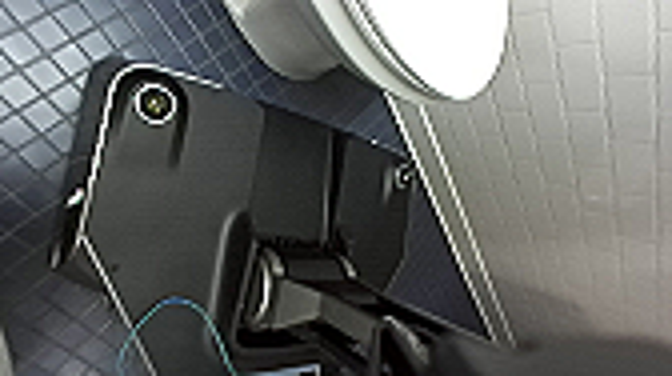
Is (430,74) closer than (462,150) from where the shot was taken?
Yes

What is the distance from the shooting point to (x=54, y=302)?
0.64m

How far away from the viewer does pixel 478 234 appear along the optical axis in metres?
1.43

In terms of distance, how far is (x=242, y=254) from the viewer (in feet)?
1.78

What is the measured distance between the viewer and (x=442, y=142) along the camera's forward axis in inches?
48.26

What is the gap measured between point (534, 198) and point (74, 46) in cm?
118.4

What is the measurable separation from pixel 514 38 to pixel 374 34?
47.5 cm

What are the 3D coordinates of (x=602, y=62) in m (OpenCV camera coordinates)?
(0.540, -0.272, 0.710)

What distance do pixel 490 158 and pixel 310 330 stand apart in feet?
2.88

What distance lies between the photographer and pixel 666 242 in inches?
34.63

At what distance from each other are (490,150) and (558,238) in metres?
0.36

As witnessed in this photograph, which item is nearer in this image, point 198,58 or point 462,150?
point 198,58

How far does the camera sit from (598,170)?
87.7 cm

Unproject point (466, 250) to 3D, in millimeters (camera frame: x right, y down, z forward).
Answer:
(597, 228, 1587)

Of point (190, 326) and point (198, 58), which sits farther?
point (198, 58)

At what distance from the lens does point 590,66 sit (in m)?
0.73

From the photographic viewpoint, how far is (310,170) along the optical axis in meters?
0.70
